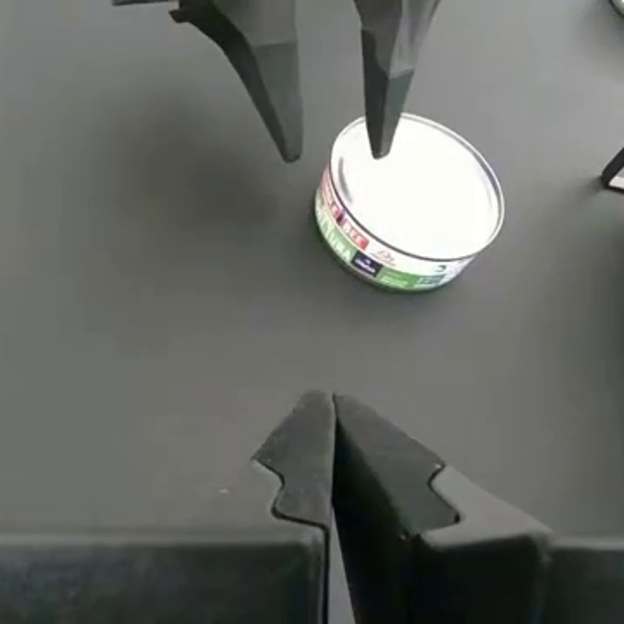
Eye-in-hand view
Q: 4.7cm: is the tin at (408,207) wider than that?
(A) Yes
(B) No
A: (A)
